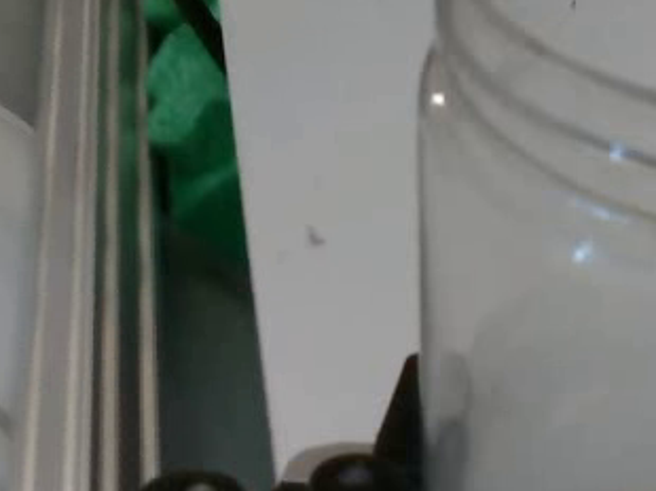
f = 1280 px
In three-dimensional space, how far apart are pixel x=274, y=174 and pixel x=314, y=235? approximately 0.061 m
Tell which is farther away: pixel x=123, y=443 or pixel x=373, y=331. pixel x=123, y=443
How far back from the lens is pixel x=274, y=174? approximately 0.632 m
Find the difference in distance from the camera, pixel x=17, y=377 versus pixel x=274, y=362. approximately 0.187 m
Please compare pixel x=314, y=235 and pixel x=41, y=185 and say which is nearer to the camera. pixel x=314, y=235
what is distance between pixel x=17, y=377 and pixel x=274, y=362 approximately 0.243 m
